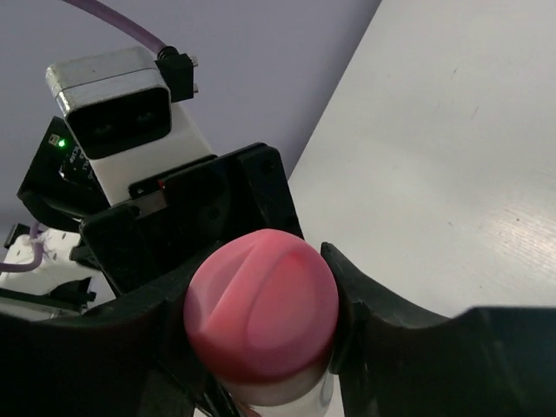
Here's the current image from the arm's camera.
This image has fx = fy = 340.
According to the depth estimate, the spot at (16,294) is 404 millimeters from the camera.
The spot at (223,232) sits 183 millimeters from the camera.
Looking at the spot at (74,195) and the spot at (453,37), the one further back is the spot at (453,37).
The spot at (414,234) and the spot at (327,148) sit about 310 millimeters from each other.
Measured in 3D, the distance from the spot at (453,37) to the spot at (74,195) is 558 millimeters.
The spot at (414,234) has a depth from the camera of 467 millimeters.
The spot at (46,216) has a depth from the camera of 244 millimeters.
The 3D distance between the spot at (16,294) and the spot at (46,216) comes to 240 millimeters.
